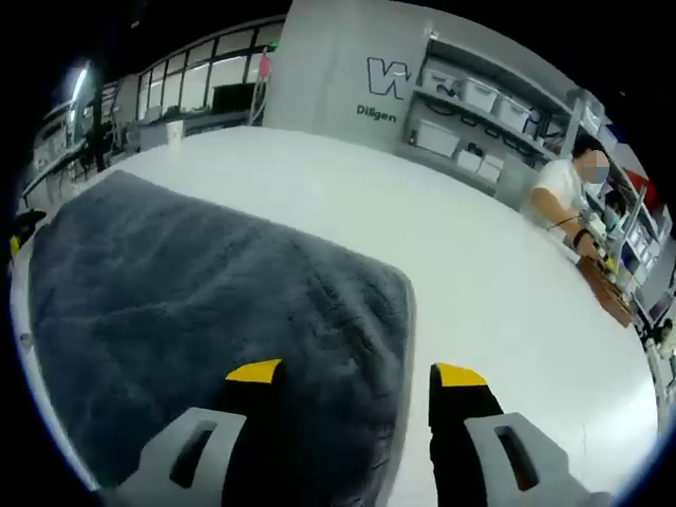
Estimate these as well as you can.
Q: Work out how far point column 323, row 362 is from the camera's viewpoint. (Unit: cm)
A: 13 centimeters.
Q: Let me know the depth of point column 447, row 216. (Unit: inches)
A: 16 inches.
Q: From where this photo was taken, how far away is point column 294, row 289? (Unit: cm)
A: 18 centimeters.
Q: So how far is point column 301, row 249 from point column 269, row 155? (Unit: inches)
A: 16 inches.
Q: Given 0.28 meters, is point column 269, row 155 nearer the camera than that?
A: No.
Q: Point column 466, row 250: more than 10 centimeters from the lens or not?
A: Yes.
